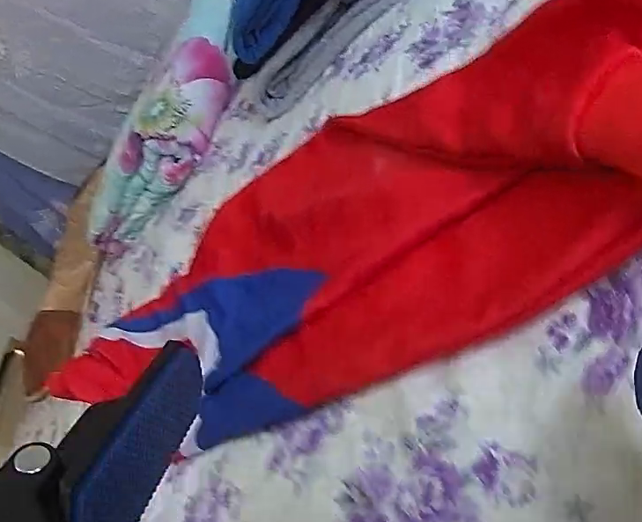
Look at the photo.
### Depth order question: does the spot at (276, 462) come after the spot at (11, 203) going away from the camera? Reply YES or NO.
NO

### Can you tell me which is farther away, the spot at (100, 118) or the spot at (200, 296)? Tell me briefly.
The spot at (100, 118) is more distant.

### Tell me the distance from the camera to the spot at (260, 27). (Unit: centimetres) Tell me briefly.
48.8 cm or so.

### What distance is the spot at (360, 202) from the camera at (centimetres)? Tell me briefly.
I'd estimate 26.9 cm.

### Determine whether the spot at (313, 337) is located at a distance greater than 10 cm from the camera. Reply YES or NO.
YES

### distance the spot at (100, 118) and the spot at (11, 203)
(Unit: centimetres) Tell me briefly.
It comes to 73.7 cm.

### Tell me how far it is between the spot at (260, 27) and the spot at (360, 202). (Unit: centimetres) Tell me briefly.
Roughly 30.3 cm.

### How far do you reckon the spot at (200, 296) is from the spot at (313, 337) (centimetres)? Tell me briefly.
~17.7 cm

